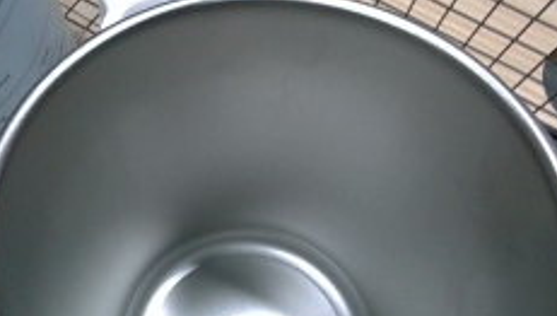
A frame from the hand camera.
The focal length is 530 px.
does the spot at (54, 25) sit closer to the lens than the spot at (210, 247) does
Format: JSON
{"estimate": false}
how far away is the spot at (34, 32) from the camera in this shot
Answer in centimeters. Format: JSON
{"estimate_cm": 12.4}
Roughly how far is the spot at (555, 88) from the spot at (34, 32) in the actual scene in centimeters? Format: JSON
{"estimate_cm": 21.9}
